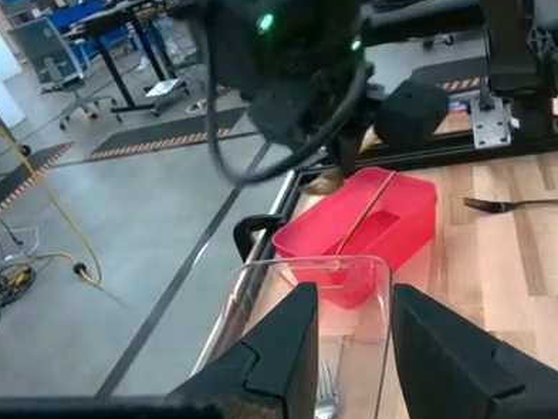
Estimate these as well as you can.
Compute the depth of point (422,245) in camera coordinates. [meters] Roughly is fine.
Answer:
0.56
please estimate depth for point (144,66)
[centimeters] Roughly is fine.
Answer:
503
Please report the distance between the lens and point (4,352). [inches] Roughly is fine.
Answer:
85
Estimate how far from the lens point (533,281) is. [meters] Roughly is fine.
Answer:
0.46
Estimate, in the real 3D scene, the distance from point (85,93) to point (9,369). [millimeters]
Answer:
3898
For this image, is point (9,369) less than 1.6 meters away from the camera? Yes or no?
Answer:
no
